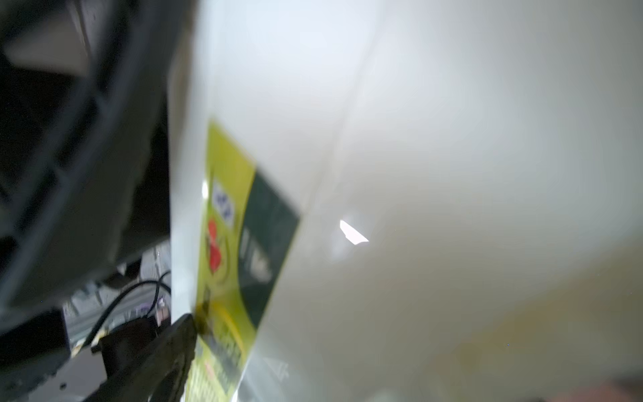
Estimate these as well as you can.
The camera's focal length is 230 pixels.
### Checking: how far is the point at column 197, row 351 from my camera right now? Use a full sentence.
The estimated depth of the point at column 197, row 351 from the camera is 0.097 m.

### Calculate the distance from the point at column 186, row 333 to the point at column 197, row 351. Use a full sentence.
Measured point to point, the point at column 186, row 333 and the point at column 197, row 351 are 0.014 m apart.

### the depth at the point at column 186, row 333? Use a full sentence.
The depth at the point at column 186, row 333 is 0.089 m.

